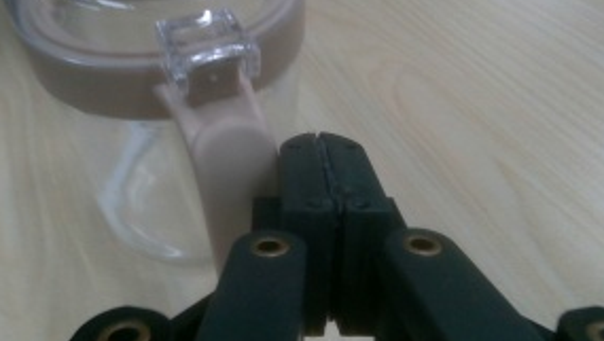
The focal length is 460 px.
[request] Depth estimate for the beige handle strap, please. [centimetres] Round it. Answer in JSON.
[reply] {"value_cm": 9}
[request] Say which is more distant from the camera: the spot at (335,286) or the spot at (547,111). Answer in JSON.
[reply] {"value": "spot at (547,111)"}
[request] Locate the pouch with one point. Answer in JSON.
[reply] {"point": null}
